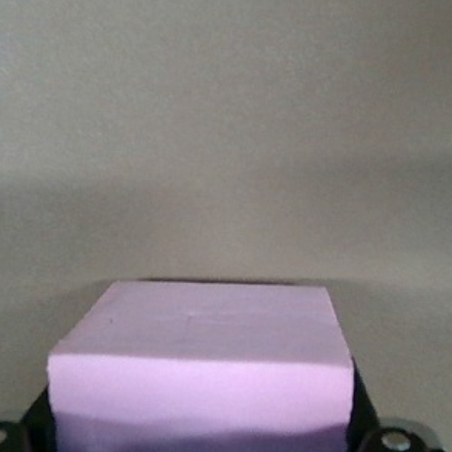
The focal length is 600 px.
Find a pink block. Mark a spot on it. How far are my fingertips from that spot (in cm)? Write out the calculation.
Where the fingertips would meet: at (211, 399), depth: about 16.4 cm
Pink block: at (202, 397), depth: about 12.0 cm
Forward = object depth - fingertip depth = 12.0 - 16.4 = -4.4 cm
Right of the fingertips: about 0.1 cm
Down from the fingertips: about -1.7 cm
Straight-line distance = sqrt(forward^2 + right^2 + down^2) = sqrt((-4.4)^2 + 0.1^2 + (-1.7)^2) = 4.7 cm
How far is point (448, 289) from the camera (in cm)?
19.9
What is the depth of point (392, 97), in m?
0.192
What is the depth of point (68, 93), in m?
0.182
